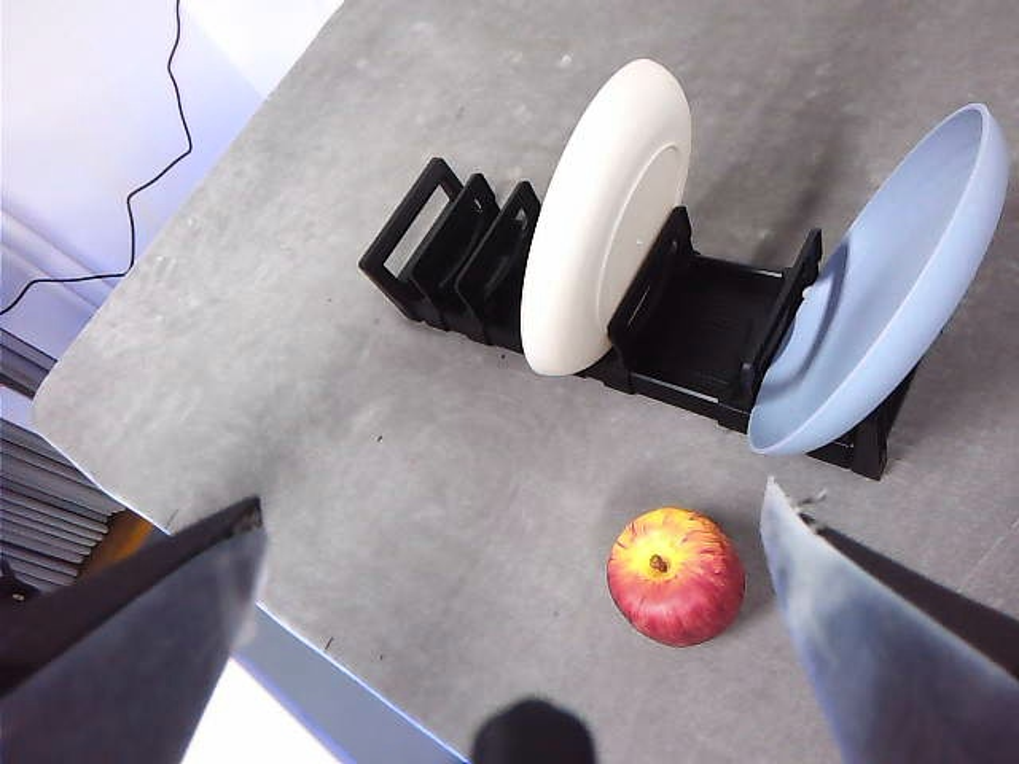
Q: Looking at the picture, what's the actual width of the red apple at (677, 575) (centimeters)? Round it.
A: About 7 cm, judging by the image.
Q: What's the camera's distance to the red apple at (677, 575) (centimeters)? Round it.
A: Estimated at 37 cm.
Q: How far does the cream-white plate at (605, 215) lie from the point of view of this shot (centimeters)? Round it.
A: Looks like 37 cm.
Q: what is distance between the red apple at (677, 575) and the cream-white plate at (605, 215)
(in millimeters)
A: About 191 mm.
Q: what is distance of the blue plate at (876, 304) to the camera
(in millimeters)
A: Close to 410 mm.
